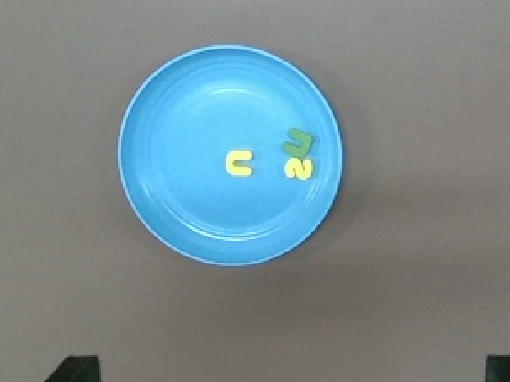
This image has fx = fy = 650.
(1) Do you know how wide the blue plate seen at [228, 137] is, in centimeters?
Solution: Roughly 20 centimeters
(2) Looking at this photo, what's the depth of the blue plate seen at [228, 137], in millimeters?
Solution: Roughly 594 millimeters
